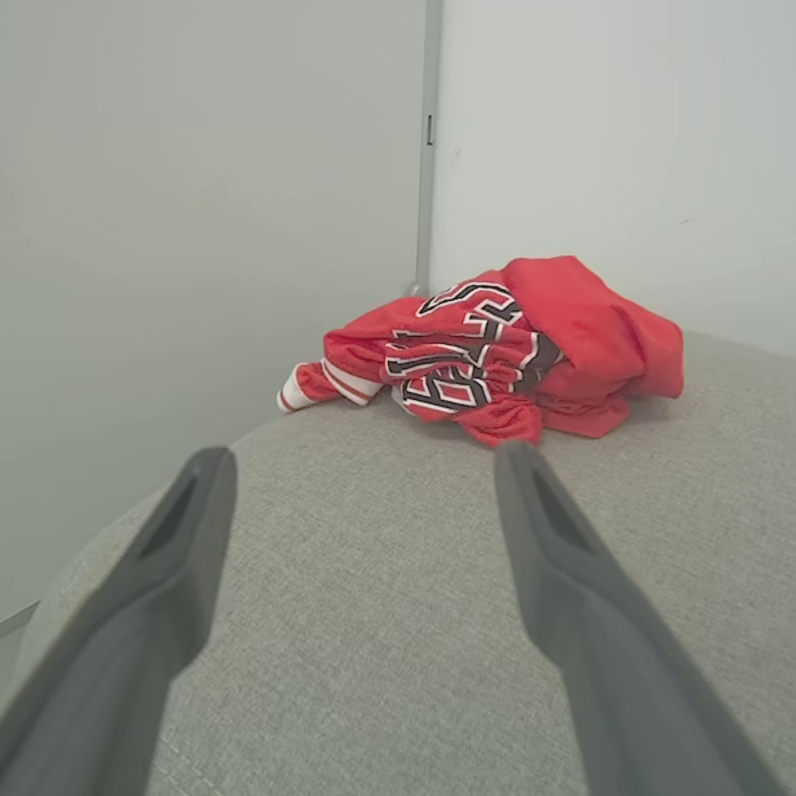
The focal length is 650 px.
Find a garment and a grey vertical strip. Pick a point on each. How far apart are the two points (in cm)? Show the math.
Garment: pixel (514, 355), depth ≈ 35.7 cm
Grey vertical strip: pixel (426, 234), depth ≈ 93.7 cm
Gap in the image plane ≈ 22.9 cm
Depth gap = 93.7 - 35.7 = 58.0 cm
Distance = √(gap in the image plane² + depth gap²) = √(22.9² + 58.0²) = 62.4 cm
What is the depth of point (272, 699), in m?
0.254
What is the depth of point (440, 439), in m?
0.382
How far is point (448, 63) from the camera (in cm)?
82.4
